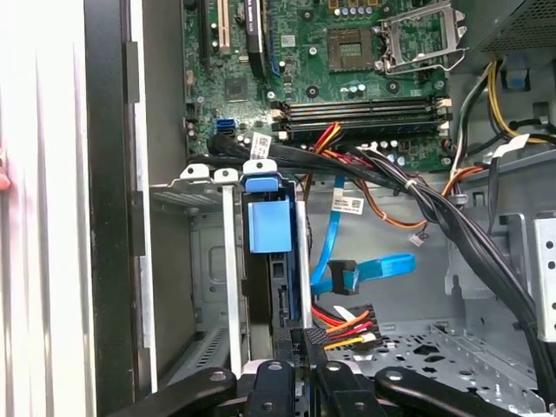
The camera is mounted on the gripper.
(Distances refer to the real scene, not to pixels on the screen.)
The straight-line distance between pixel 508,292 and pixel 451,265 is 7.1 cm.
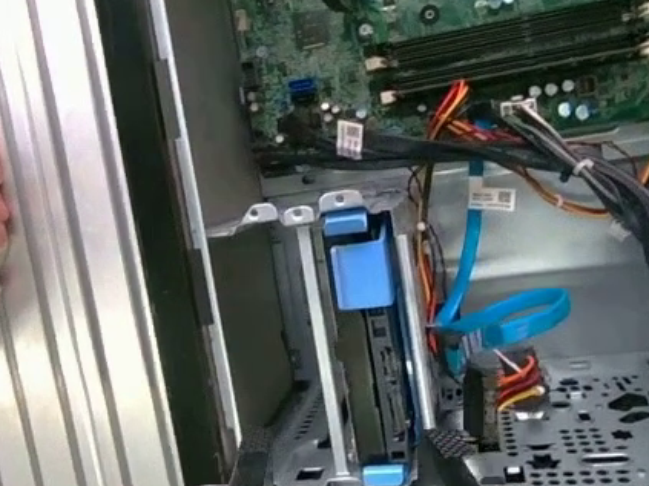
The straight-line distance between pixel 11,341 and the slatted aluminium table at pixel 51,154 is 15.4 cm.
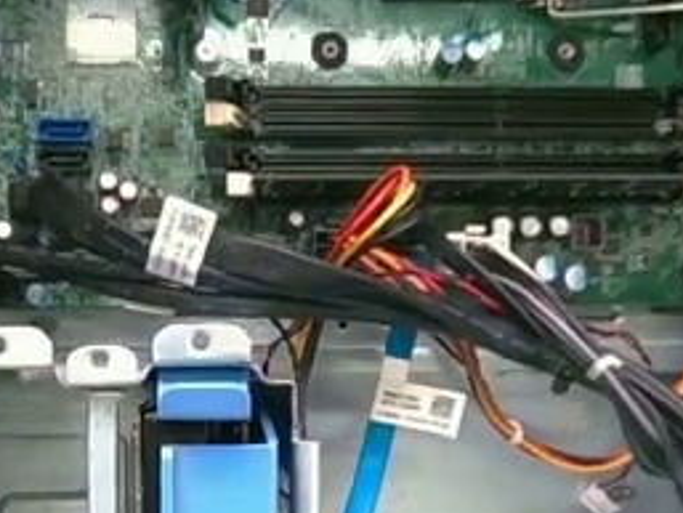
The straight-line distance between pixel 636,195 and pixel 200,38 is 14.6 cm.
